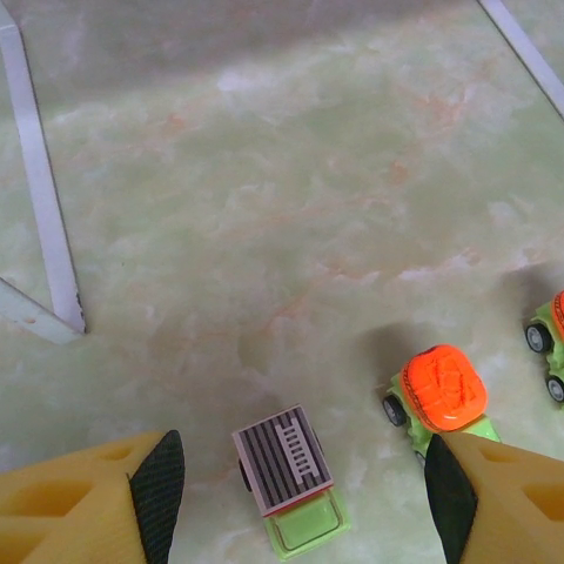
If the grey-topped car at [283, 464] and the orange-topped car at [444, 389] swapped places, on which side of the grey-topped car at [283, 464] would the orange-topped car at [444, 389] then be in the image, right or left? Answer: Left.
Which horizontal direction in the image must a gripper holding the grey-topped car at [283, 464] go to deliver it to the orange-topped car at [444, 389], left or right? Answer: Right.
